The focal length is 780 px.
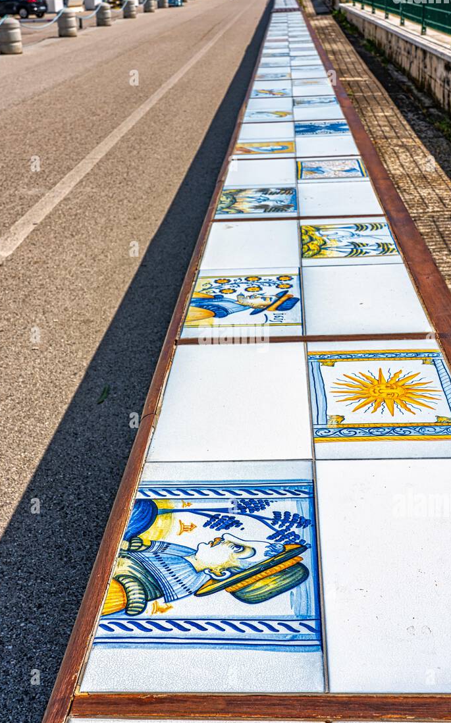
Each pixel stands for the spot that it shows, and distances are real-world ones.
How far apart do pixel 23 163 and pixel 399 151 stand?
141 inches

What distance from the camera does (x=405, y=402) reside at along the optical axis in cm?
286

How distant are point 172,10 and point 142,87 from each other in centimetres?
2668

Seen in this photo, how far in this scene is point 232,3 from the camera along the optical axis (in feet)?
123

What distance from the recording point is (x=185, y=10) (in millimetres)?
35462

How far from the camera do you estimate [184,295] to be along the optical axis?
3.95 meters

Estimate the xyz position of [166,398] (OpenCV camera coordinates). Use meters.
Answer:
(-0.23, 0.14, 3.02)

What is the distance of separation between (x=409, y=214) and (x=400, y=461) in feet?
10.0

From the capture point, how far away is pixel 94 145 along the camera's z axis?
8.17 metres

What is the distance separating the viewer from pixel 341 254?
173 inches

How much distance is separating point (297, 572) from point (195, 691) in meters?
0.47

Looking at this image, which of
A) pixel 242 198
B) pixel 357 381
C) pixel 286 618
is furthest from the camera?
pixel 242 198

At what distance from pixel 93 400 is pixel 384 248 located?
2.01 metres

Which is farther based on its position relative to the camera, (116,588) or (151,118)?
(151,118)

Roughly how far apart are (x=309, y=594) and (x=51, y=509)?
106 centimetres

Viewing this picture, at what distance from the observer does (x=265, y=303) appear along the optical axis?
3.82 meters

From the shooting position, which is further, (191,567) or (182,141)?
(182,141)

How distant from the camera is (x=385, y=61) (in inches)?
502

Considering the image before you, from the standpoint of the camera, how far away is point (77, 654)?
185 cm

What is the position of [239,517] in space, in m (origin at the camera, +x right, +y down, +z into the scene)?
(0.04, 0.46, 2.31)

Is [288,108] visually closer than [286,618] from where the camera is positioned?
No

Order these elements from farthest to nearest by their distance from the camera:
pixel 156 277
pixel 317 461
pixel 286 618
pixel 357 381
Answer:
pixel 156 277, pixel 357 381, pixel 317 461, pixel 286 618

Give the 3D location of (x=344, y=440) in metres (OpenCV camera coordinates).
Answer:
(0.41, 0.27, 2.66)
